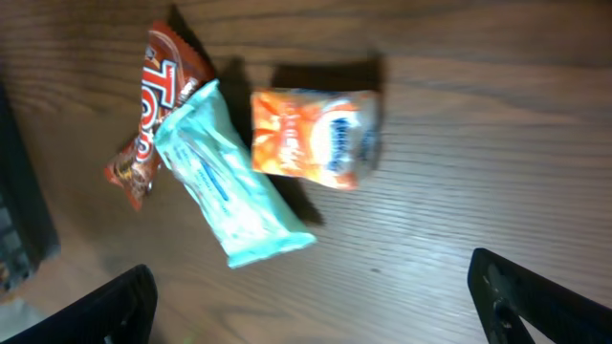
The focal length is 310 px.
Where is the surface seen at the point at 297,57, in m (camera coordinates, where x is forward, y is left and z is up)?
(0.189, 0.003, 0.069)

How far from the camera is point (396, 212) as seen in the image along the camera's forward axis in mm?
194

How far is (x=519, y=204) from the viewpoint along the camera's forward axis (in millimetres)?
160

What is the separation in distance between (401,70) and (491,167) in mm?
69

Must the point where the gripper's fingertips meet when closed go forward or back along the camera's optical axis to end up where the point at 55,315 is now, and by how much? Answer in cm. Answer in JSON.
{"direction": "back", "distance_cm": 2.9}

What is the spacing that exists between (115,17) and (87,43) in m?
0.05

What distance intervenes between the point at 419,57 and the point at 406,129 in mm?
38

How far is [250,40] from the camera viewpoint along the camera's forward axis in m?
0.20

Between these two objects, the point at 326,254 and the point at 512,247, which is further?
the point at 326,254

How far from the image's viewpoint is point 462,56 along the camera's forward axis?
0.489 feet

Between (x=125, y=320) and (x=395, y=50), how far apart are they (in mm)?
162

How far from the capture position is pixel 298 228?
0.21m

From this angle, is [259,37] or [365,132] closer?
[365,132]

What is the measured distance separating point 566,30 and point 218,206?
0.691 ft

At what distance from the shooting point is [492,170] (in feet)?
0.52

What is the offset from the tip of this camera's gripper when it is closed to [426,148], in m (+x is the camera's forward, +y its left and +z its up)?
(0.077, -0.068, 0.047)

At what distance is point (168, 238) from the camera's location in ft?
1.07

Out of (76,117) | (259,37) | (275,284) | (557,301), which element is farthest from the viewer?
(76,117)

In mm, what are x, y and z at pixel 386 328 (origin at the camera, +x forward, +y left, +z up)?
(230, -62, -117)

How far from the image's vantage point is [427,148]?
0.563ft

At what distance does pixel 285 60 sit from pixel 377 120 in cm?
6.9

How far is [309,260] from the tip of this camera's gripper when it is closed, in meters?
0.15

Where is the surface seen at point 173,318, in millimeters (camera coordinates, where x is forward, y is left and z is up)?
(386, 162, -185)

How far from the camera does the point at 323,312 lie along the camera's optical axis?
0.26m

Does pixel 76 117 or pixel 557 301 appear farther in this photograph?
pixel 76 117

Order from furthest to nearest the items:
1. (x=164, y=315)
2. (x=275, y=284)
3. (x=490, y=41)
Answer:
(x=164, y=315)
(x=275, y=284)
(x=490, y=41)

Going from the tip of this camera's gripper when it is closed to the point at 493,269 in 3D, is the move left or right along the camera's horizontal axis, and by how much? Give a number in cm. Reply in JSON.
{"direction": "right", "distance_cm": 5.1}
